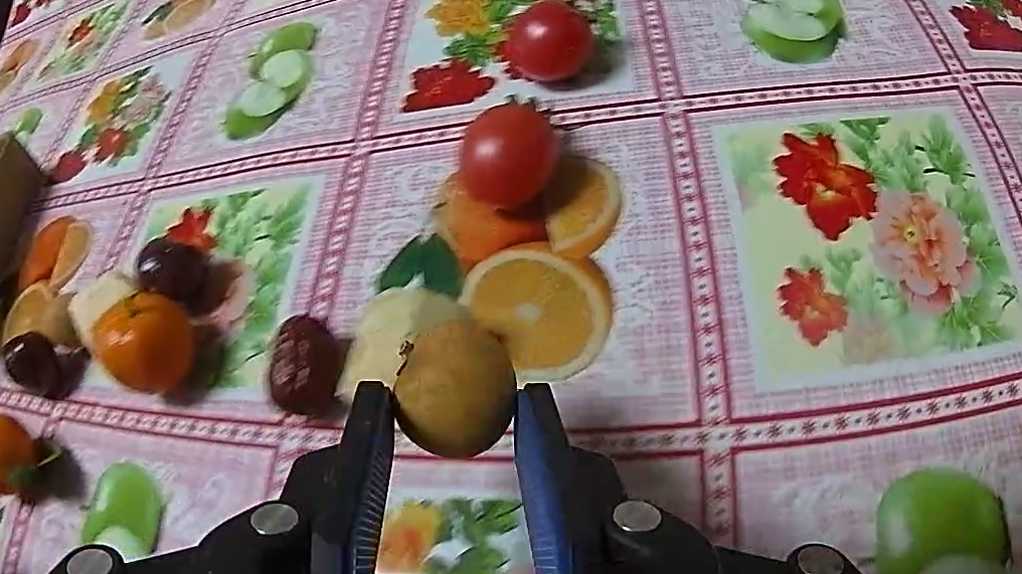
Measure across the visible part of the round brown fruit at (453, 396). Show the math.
Real size ≈ 2.7 cm
Edges: (427, 450), (486, 332)
Apparent size = √((486 − 427)² + (450 − 332)²) = 132 px
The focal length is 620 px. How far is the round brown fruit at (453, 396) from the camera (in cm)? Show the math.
Distance from the camera = focal length × real size ÷ apparent size = 620 × 2.7 ÷ 132 = 12.7 cm
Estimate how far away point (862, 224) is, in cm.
16.1
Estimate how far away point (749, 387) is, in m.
0.15
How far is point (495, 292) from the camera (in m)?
0.19
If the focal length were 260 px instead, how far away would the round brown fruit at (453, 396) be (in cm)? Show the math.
Distance from the camera = focal length × real size ÷ apparent size = 260 × 2.7 ÷ 132 = 5.3 cm
